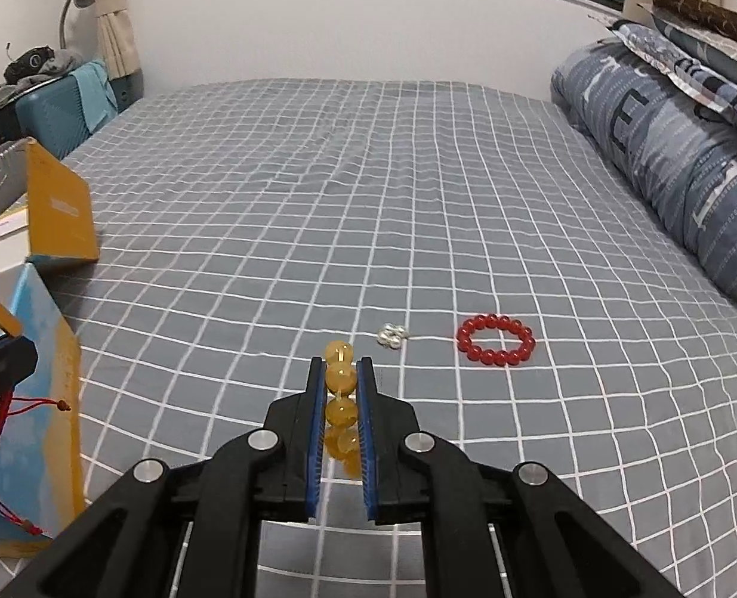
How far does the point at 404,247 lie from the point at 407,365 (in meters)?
0.192

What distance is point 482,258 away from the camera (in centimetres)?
46.3

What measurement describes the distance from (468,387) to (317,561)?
0.622ft

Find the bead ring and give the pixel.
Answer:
(497, 340)

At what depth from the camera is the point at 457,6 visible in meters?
0.804

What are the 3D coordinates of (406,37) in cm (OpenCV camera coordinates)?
(12.8, -77.6, 89.5)

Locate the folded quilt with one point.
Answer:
(692, 177)

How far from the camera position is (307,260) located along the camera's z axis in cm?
44.3

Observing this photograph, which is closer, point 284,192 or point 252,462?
point 252,462

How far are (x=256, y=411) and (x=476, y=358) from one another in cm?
20.1

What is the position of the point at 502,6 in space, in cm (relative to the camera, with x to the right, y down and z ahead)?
(41.9, -85.6, 78.2)

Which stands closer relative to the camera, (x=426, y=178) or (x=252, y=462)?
(x=252, y=462)

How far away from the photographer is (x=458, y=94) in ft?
3.006

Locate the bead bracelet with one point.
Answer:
[340,387]

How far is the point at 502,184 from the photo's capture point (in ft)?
2.093

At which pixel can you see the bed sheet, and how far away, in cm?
(335, 189), 58.9 cm

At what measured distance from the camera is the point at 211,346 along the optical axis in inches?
12.94

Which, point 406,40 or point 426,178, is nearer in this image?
point 426,178

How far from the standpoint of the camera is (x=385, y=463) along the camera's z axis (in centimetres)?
7.1

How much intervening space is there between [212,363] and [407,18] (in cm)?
106.9

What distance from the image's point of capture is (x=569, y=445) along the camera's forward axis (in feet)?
0.862
